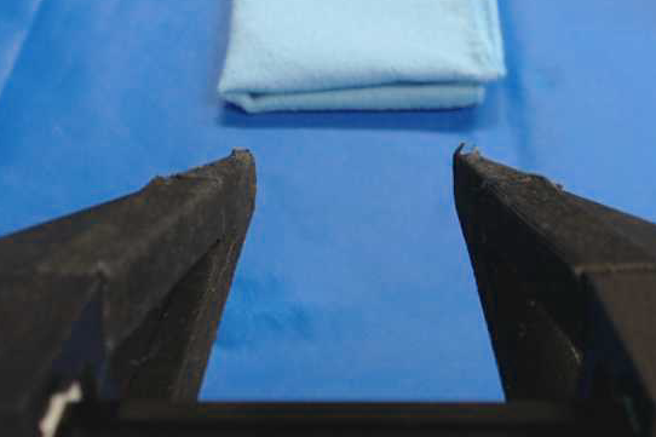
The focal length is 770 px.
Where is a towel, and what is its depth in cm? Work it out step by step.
Location: (355, 19)
Edge pixels: (231, 19), (496, 5)
Apparent size = sqrt((496 - 231)^2 + (19 - 5)^2) = 265 px
True size ≈ 15.0 cm
Depth = focal length * true size / apparent size = 770 * 15.0 / 265 = 43.6 cm
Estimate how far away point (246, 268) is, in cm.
34.7
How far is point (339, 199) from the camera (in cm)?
36.9
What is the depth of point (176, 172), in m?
0.38
